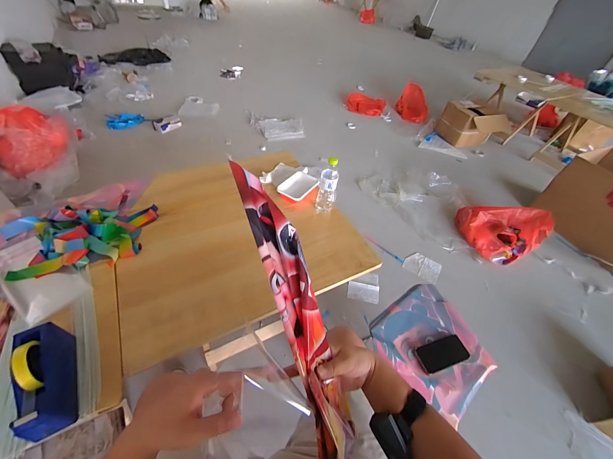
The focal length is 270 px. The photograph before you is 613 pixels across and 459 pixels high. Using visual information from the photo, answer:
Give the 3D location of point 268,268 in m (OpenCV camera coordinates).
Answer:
(-0.057, 0.058, 0.397)

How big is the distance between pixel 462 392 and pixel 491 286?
102.3 cm

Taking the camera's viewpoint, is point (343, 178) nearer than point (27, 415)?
No

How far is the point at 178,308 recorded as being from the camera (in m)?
0.775

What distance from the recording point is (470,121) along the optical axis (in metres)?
2.366

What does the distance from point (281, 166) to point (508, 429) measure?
1.712 m

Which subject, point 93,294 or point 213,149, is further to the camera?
point 213,149

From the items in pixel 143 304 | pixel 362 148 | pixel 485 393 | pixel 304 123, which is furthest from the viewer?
pixel 304 123

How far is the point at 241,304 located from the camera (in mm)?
778

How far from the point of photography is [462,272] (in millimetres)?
1662

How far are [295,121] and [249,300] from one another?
2.378 m

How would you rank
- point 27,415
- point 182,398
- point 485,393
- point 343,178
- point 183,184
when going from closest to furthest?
point 182,398 → point 27,415 → point 183,184 → point 485,393 → point 343,178

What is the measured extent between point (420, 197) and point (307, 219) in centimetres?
124.5

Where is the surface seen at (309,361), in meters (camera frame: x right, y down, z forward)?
(0.005, 0.212, 0.426)

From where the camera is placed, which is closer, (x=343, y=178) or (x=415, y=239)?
(x=415, y=239)

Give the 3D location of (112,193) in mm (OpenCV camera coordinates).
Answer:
(-788, -146, 1080)

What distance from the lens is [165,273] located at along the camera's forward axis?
842mm

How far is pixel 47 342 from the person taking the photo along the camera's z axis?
61.8 centimetres

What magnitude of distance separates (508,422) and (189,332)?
160.4 cm

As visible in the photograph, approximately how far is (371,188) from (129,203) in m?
1.605

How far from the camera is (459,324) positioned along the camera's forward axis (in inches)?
36.49

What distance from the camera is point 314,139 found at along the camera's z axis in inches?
97.09

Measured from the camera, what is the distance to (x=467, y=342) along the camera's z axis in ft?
2.921
